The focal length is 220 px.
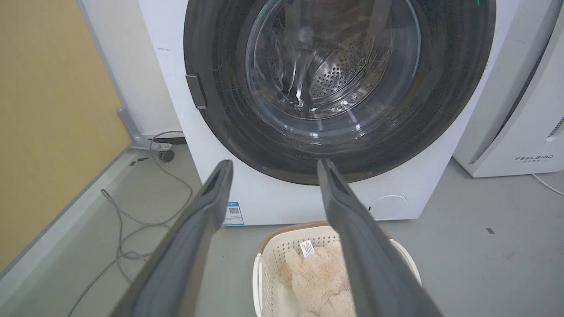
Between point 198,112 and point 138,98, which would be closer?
point 198,112

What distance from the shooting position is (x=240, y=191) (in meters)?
0.566

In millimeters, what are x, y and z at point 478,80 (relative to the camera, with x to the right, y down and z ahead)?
(331, -122, 338)

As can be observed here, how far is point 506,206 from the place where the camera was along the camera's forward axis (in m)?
0.668

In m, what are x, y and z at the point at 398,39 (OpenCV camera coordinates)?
(0.216, -0.206, 0.376)

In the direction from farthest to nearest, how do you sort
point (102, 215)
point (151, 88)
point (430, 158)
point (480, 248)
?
point (151, 88) → point (102, 215) → point (480, 248) → point (430, 158)

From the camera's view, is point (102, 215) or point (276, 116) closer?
point (276, 116)

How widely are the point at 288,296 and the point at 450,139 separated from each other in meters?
0.517

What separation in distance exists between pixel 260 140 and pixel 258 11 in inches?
9.04

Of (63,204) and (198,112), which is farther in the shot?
(63,204)

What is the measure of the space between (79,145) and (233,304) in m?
0.796

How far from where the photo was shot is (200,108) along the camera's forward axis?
38.6 centimetres

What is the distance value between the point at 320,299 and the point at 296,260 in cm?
8.7

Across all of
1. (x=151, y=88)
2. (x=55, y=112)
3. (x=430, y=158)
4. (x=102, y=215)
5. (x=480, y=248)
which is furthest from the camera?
(x=151, y=88)

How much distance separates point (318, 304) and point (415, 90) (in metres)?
0.455

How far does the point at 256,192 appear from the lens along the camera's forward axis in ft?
1.859

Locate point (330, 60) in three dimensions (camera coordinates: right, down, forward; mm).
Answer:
(102, -185, 420)

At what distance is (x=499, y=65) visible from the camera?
616mm

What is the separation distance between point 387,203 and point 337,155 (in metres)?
0.259

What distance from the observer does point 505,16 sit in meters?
0.313

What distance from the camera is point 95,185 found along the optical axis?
2.797ft

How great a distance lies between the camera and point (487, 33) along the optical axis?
0.296 meters

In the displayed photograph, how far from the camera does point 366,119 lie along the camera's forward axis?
0.457m
